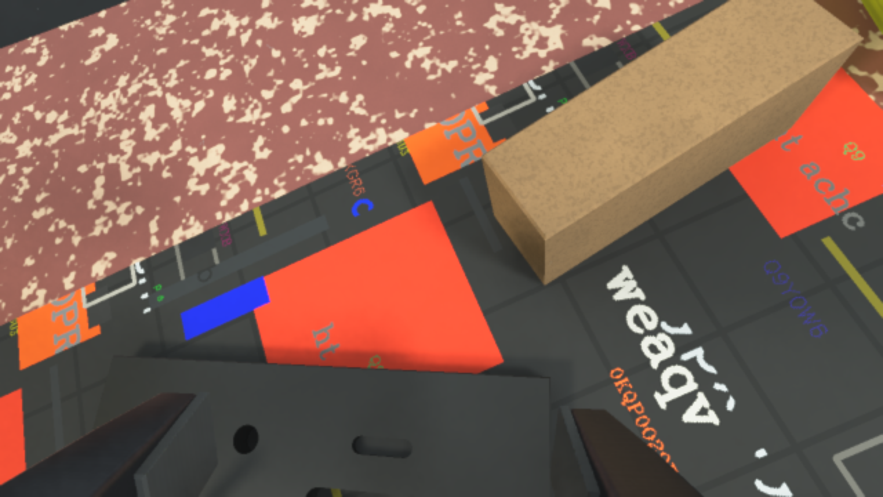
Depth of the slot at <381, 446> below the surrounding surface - 0.3 cm
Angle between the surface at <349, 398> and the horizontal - 0 deg
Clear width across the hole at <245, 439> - 0.9 cm
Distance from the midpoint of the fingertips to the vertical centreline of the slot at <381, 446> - 2.0 cm
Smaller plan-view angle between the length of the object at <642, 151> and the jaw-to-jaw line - 33 deg
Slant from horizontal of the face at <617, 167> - 0 deg
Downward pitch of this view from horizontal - 67 deg
